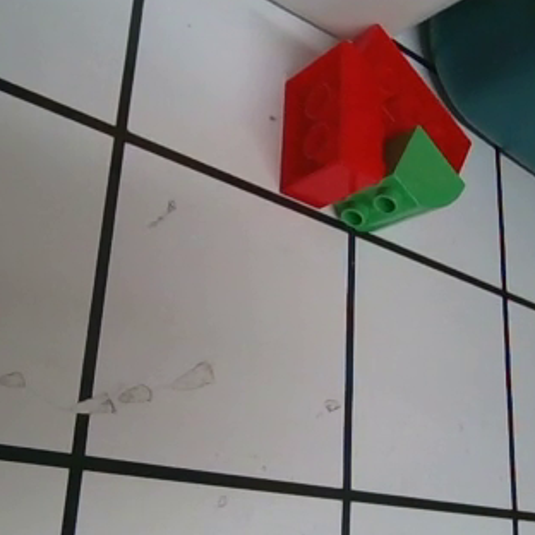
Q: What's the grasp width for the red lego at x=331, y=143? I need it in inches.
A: roughly 1.4 in
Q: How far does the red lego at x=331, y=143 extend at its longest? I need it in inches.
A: roughly 2.1 in
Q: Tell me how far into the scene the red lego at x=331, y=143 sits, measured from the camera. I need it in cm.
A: roughly 22.6 cm
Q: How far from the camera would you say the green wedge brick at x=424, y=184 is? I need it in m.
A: roughly 0.242 m
